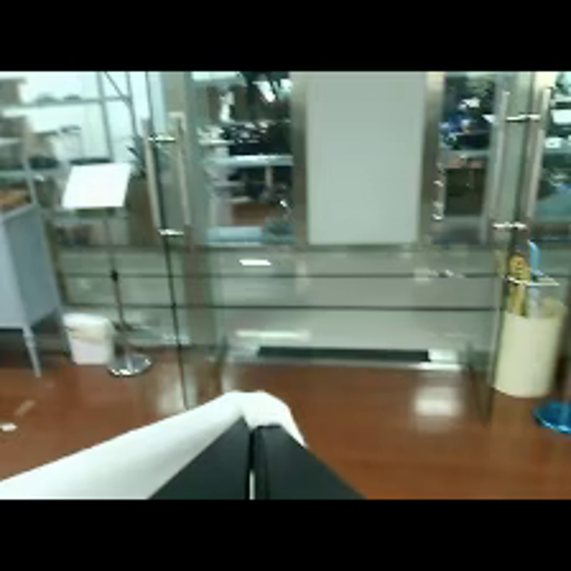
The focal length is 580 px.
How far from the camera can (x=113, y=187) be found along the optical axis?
2.755 m

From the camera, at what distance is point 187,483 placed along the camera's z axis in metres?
0.139
